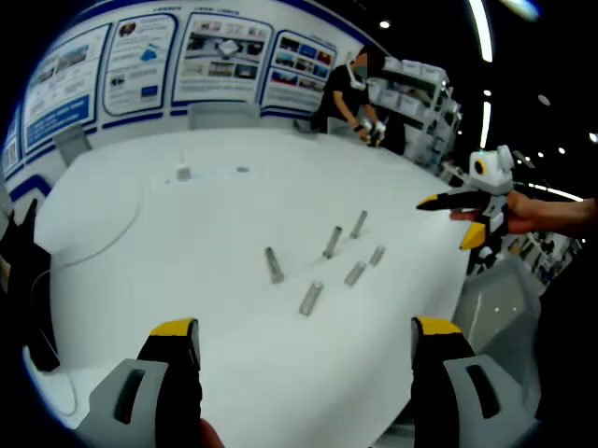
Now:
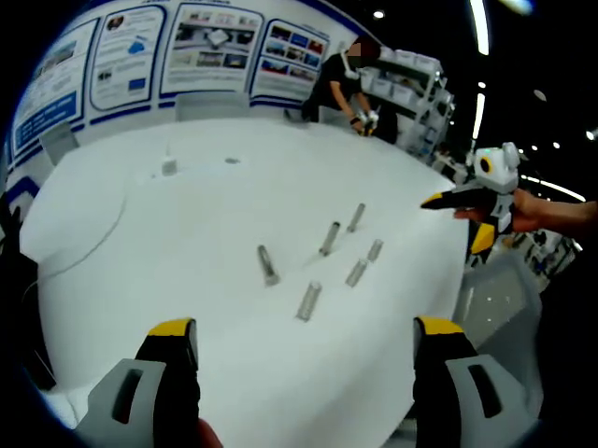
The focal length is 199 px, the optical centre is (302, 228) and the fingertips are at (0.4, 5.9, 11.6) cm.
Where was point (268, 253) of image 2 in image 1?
[274, 254]
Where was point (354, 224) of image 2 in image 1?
[357, 230]
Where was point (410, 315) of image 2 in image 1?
[408, 314]
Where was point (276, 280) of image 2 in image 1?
[280, 278]
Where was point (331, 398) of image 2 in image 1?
[330, 397]
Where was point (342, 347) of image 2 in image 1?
[341, 342]
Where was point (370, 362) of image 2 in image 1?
[369, 360]
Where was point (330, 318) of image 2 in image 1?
[330, 315]
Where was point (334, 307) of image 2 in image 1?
[334, 305]
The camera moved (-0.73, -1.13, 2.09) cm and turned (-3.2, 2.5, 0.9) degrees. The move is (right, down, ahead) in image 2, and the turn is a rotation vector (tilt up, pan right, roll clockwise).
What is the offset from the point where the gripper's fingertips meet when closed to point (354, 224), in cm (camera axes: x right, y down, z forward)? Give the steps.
Same point in image 1: (357, 230)
Lens distortion: small
Corrected for the turn = (357, 230) rotated by (3.2, -2.5, -0.9) degrees = (348, 218)
Shift in x = 348 - 354 = -6 px, too small to triangulate
Estimated depth ~ 35.5 cm
Right of the camera ~ 9.5 cm
Down from the camera ~ -0.8 cm
From the fingertips = (right, down, depth) - fingertips = (9.5, -0.8, 35.5) - (0.4, 5.9, 11.6) = (9.1, -6.7, 23.9) cm
Is that point where the fingertips would close? no
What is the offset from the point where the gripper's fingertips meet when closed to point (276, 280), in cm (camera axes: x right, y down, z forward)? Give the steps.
Same point in image 1: (280, 278)
Lens distortion: small
Corrected for the turn = (280, 278) rotated by (3.2, -2.5, -0.9) degrees = (272, 267)
Shift in y = 267 - 280 = -13 px
Pixels from centre = 267 - 228 = 39 px
Depth = (focal length * move down - pixels from centre * move ahead) / shift = (199 * (-1.13) - 39 * 2.09) / (-13) = (-224.87 - 81.51) / (-13) = -306.38 / (-13) = 23.6 cm
Right of the camera ~ -3.2 cm
Down from the camera ~ 6.3 cm
From the fingertips = (right, down, depth) - fingertips = (-3.2, 6.3, 23.6) - (0.4, 5.9, 11.6) = (-3.6, 0.4, 12.0) cm
Is that point where the fingertips would close? no
